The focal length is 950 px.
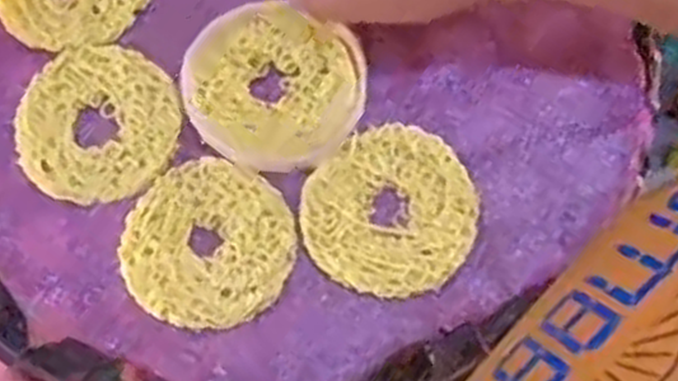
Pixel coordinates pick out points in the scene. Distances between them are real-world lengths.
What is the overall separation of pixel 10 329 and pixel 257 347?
116mm

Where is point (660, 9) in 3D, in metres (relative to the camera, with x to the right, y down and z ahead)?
(0.135, -0.077, 0.400)

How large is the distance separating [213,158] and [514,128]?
0.145 metres

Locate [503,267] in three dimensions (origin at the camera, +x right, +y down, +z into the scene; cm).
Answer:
(7.4, 3.4, 43.9)

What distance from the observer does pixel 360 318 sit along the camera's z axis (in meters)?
0.439

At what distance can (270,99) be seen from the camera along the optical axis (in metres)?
0.466

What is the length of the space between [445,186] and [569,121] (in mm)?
68

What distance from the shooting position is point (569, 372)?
1.060 feet

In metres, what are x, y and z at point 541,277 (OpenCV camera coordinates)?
(0.090, 0.038, 0.437)

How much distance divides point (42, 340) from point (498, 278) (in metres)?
0.211

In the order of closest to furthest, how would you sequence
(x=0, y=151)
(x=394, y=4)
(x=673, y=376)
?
1. (x=673, y=376)
2. (x=394, y=4)
3. (x=0, y=151)

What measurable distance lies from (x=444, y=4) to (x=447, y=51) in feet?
0.152

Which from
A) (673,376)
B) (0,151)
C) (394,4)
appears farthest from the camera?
(0,151)

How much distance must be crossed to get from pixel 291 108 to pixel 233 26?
0.052 m

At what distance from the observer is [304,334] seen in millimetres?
439

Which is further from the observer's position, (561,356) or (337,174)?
(337,174)

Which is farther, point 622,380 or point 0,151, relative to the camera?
point 0,151

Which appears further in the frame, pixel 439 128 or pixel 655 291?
pixel 439 128

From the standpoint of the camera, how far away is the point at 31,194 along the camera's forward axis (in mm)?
464

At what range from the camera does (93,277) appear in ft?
1.490

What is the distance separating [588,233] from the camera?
0.442 metres

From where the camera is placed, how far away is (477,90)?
45.9 centimetres

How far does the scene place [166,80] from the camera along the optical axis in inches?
18.46
